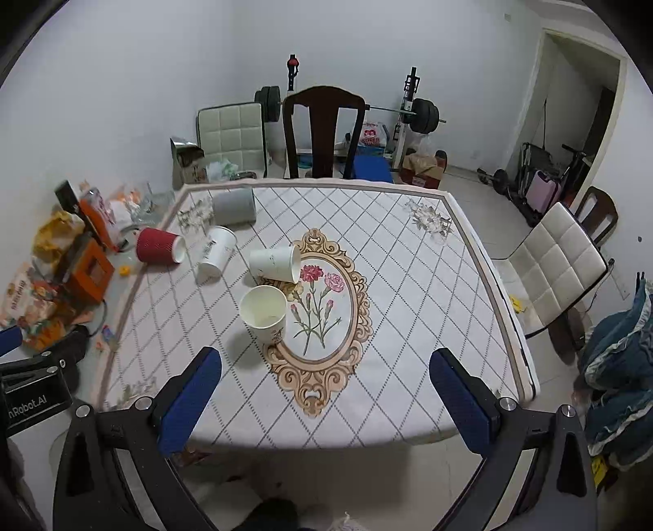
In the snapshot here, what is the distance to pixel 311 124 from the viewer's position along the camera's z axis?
44.16 inches

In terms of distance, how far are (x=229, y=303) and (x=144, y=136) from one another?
88.4cm

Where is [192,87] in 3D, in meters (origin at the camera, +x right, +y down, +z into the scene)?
(-0.748, -1.068, 0.970)

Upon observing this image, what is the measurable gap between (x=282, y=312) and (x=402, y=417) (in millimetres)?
258

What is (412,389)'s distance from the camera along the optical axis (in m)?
0.378

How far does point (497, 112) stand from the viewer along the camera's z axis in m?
1.811

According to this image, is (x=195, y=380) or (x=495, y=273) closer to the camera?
(x=195, y=380)

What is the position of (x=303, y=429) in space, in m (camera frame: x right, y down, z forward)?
(-0.033, 0.231, 0.332)

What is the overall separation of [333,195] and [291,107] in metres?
0.724

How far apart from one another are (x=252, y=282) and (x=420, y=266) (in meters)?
0.370

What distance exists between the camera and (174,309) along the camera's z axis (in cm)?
44.3

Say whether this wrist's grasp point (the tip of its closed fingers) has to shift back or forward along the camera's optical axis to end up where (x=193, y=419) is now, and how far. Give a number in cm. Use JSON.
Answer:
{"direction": "back", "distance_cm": 4.7}

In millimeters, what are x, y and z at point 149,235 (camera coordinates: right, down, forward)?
(-398, -95, 465)

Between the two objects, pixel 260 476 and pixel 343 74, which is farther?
pixel 343 74

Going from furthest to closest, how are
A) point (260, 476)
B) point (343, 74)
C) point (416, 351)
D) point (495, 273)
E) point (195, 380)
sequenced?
point (343, 74)
point (260, 476)
point (495, 273)
point (416, 351)
point (195, 380)

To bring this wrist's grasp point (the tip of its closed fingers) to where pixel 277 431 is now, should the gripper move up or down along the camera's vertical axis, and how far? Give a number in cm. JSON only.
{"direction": "down", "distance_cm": 19.8}

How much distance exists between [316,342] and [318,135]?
1126 millimetres

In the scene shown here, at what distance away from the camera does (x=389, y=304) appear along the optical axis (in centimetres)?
48.2

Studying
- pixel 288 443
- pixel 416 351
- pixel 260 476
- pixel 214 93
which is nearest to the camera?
pixel 288 443

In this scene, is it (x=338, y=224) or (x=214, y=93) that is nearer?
(x=338, y=224)

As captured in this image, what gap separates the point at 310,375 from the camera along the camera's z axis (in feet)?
1.276

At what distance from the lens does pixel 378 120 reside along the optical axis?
206.0 cm

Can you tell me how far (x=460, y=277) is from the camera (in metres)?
0.536

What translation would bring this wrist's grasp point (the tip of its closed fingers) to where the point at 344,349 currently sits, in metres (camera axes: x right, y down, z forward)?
(0.032, 0.088, 0.291)

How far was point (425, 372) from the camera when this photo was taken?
1.301ft

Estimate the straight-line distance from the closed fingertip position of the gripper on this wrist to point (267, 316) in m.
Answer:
0.270

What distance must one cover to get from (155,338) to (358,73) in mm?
2365
